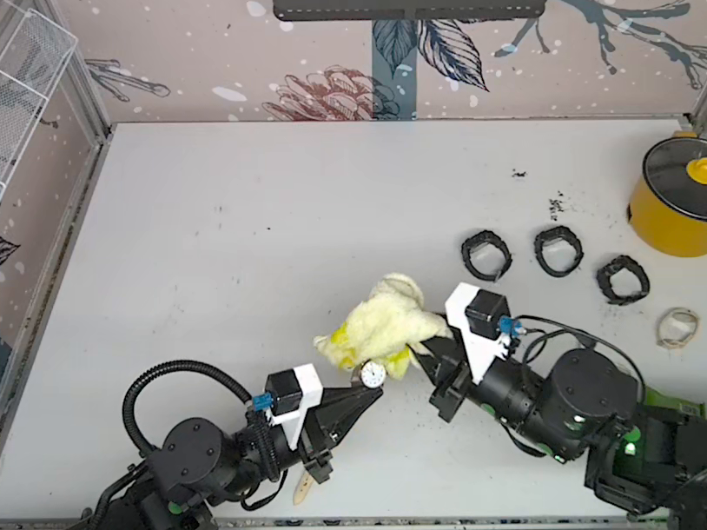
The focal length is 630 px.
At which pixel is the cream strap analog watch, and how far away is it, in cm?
(675, 326), 95.9 cm
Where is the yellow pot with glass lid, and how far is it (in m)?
(691, 190), 0.975 m
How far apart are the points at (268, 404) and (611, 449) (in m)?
0.303
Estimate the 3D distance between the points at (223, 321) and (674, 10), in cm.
91.3
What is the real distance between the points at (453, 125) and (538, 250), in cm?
34.0
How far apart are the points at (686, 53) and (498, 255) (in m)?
0.533
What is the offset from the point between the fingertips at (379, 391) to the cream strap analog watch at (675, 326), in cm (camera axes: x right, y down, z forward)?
45.4, -0.6, 27.4
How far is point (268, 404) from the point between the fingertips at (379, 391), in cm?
14.5
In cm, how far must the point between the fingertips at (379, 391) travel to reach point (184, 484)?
21.7
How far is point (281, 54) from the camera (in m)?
1.155
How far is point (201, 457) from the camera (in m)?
0.575
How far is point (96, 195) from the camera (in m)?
1.134
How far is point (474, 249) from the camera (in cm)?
102.1
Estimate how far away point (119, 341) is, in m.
0.960
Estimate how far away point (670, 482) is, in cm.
52.4
